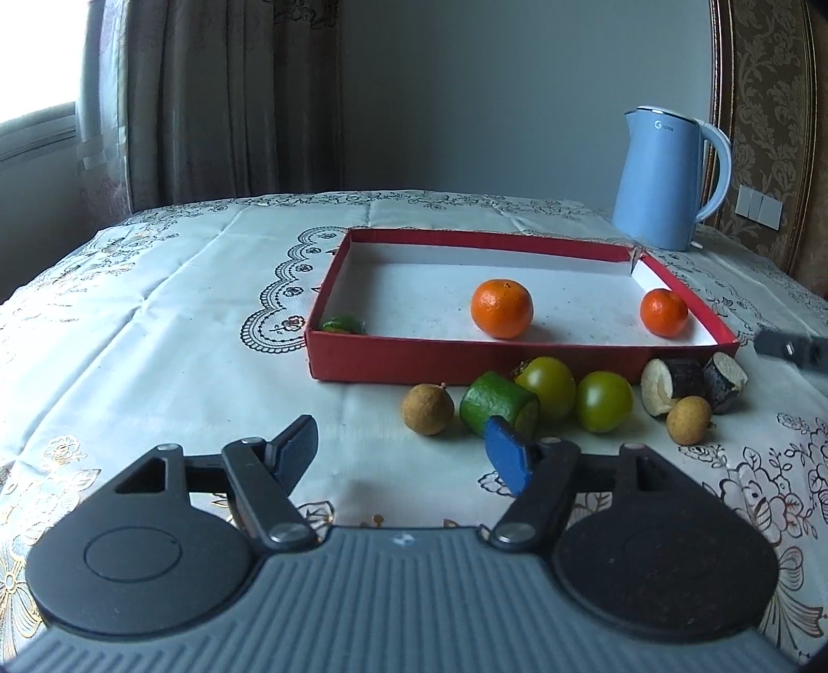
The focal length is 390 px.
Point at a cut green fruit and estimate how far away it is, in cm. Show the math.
Pixel: (492, 396)
Opposite edges: (465, 392), (535, 429)
Apparent size = √((535 − 465)² + (429 − 392)²) = 79 px
Physical size ≈ 3.9 cm
Distance from the camera = focal length × physical size ÷ apparent size = 390 × 3.9 ÷ 79 = 19.3 cm
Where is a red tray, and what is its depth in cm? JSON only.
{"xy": [409, 283], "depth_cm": 33.7}
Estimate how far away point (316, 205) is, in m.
0.57
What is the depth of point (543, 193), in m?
1.17
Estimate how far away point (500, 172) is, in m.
1.17
